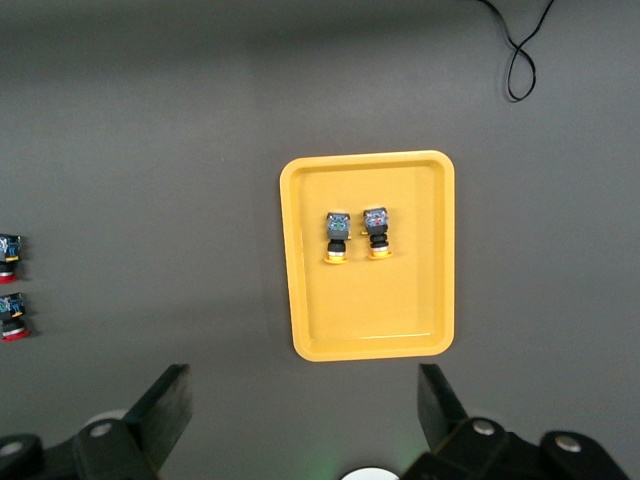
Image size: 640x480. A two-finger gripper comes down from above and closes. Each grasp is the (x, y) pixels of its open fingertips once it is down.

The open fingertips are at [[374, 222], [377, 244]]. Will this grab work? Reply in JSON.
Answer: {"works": false, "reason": "too_narrow"}

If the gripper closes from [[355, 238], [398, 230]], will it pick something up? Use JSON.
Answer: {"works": true}

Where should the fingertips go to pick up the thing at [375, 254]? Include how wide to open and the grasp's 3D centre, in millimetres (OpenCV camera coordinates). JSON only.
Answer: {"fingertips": [[361, 236], [392, 229]], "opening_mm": 51, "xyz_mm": [88, -14, 626]}

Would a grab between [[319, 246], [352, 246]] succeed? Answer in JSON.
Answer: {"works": true}

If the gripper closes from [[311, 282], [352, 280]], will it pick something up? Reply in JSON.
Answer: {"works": false, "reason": "misses"}

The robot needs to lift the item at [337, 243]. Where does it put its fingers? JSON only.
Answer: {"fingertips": [[321, 236], [354, 236]]}

